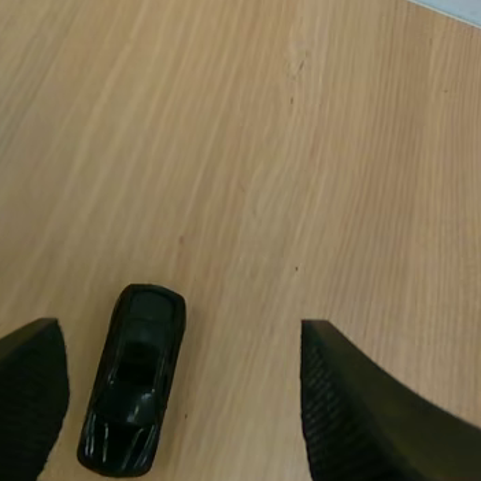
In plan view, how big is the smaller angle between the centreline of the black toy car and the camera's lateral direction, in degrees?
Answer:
79 degrees.
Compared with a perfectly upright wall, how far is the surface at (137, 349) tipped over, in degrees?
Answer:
81 degrees.
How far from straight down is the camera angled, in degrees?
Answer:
21 degrees.
